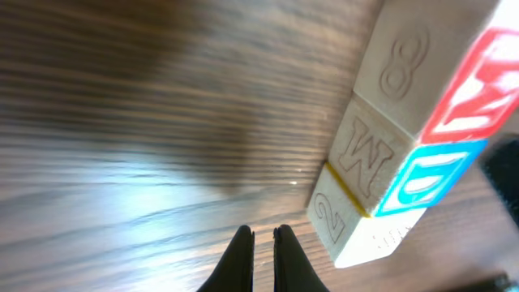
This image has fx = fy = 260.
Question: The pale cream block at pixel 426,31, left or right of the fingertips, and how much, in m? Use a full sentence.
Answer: Laterally, the pale cream block at pixel 426,31 lies away from the gripper tips by 0.040 meters right.

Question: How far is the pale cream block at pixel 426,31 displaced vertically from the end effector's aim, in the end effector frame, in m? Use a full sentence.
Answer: Measured in the wrist cam image, the pale cream block at pixel 426,31's vertical distance from the end effector's aim line is 0.070 meters up.

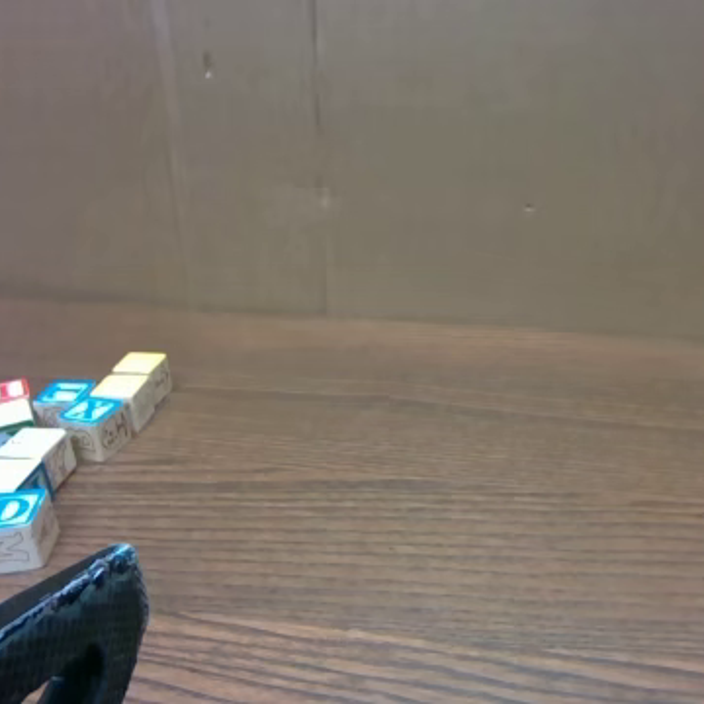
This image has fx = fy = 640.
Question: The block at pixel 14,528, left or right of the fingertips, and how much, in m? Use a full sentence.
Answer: Laterally, the block at pixel 14,528 lies away from the gripper tips by 0.219 meters left.

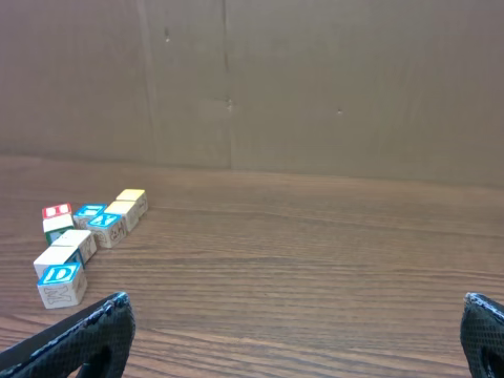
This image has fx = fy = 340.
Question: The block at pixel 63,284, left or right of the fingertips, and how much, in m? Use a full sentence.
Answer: Laterally, the block at pixel 63,284 lies away from the gripper tips by 0.219 meters left.

